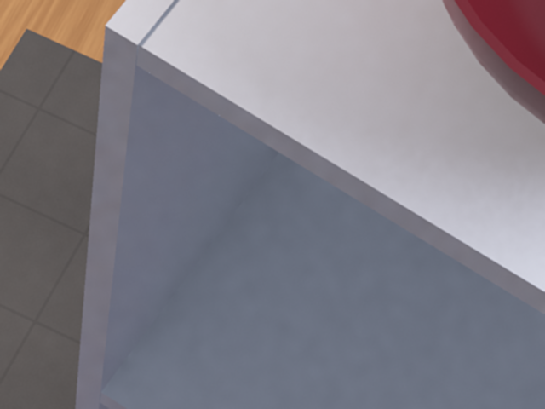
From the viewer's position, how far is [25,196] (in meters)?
1.061

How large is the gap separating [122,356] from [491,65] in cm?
29.5

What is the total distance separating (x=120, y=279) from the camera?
0.664 metres

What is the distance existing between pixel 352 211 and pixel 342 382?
0.074 meters

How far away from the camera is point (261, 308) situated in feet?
2.508

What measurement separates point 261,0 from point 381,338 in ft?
0.843

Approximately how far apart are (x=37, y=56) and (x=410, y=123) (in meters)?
0.607

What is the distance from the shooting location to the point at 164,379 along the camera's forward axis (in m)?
0.746

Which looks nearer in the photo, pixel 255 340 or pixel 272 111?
pixel 272 111

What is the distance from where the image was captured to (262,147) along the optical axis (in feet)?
2.495

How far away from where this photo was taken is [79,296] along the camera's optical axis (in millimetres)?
1038

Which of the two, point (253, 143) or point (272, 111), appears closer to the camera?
point (272, 111)

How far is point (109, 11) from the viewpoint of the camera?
1.122m

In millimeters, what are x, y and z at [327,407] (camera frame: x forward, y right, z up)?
(748, 21, -77)

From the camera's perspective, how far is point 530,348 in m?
0.770

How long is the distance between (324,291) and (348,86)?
0.253 meters

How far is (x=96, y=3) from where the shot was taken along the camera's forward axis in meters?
1.124

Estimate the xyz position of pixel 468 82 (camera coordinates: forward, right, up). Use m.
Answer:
(0.531, 0.053, 0.033)

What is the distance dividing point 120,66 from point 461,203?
3.99 inches

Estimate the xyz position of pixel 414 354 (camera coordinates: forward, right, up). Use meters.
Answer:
(0.763, 0.055, -0.058)

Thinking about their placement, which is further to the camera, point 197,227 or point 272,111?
point 197,227
